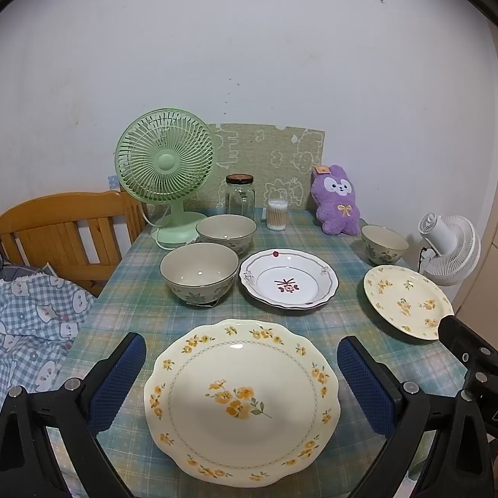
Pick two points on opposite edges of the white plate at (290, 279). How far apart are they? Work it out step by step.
Physical size ≈ 17.1 cm
Opposite edges: (240, 278), (337, 278)
Size in the image = 337 - 240 = 97 px
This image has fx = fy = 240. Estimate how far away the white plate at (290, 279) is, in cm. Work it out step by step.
Distance from the camera = focal length · physical size / size in the image = 240 · 17.1 / 97 = 42.3 cm
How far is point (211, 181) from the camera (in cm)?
67.4
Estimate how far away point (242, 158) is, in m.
0.64
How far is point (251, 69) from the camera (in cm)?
48.2
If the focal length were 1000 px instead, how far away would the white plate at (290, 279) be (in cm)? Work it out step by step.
Distance from the camera = focal length · physical size / size in the image = 1000 · 17.1 / 97 = 176.3 cm
